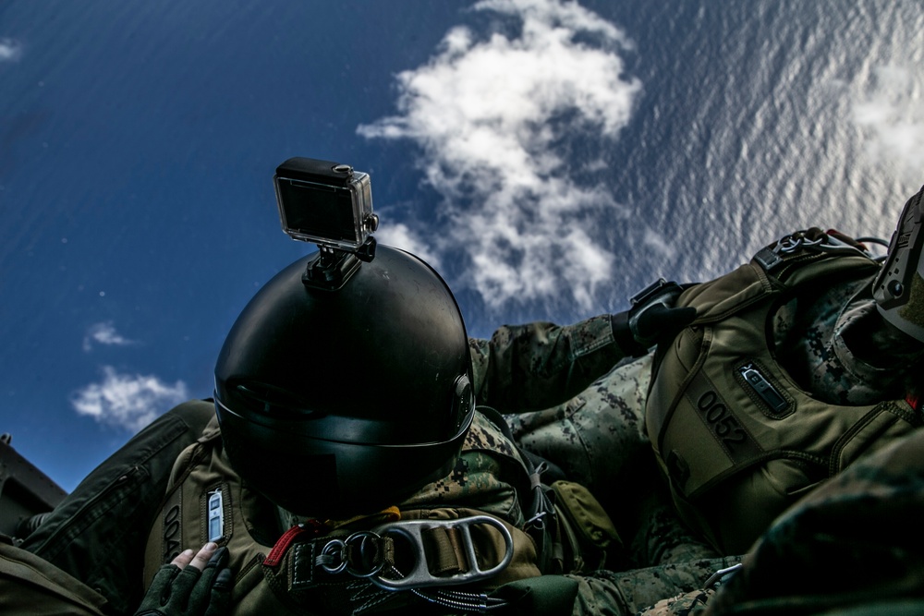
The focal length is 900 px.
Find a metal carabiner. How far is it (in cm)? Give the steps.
Pixel: (420, 561)
Edge pixels: (369, 578), (513, 543)
Span in the image = √((513 − 369)² + (578 − 543)²) = 148 px
True span ≈ 13.9 cm
Depth = focal length × true span ÷ span in the image = 900 × 13.9 ÷ 148 = 84.5 cm
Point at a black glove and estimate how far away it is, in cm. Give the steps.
Pixel: (651, 319)
Edge pixels: (618, 344), (683, 289)
Span in the image = √((683 − 618)² + (344 − 289)²) = 85 px
True span ≈ 10.4 cm
Depth = focal length × true span ÷ span in the image = 900 × 10.4 ÷ 85 = 110.1 cm
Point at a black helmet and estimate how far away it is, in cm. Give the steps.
Pixel: (346, 387)
Edge pixels: (243, 477), (452, 295)
Span in the image = √((452 − 243)² + (477 − 295)²) = 277 px
True span ≈ 24.6 cm
Depth = focal length × true span ÷ span in the image = 900 × 24.6 ÷ 277 = 79.9 cm
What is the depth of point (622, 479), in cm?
121.2
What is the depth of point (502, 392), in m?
1.162
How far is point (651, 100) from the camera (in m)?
1.492
